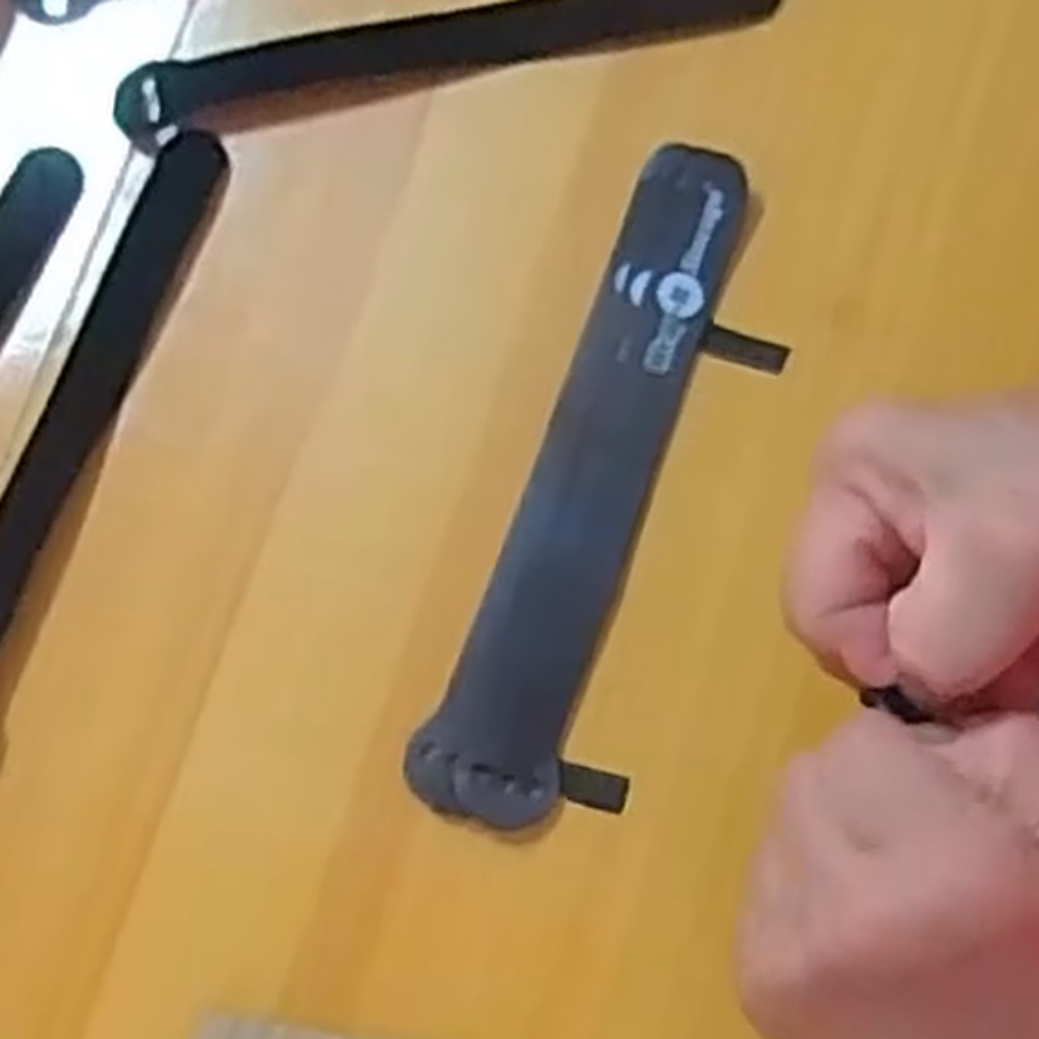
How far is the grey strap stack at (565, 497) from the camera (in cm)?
40.3
